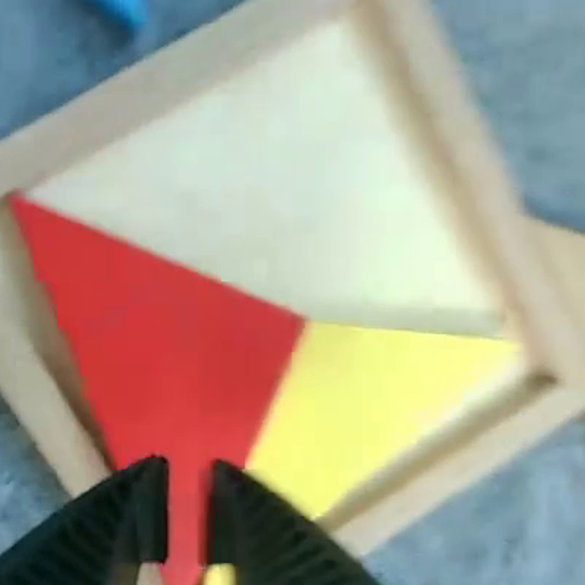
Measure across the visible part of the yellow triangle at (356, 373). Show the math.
Actual size ≈ 3.8 cm
Edges: (320, 324), (411, 447)
Size in pixels = √((411 − 320)² + (447 − 324)²) = 153 px
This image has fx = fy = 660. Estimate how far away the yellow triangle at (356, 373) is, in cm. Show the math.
Depth = focal length × actual size / size in pixels = 660 × 3.8 / 153 = 16.4 cm
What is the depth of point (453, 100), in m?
0.148
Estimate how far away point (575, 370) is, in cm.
15.9
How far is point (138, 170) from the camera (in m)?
0.145
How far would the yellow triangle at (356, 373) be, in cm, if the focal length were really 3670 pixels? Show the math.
Depth = focal length × actual size / size in pixels = 3670 × 3.8 / 153 = 91.2 cm
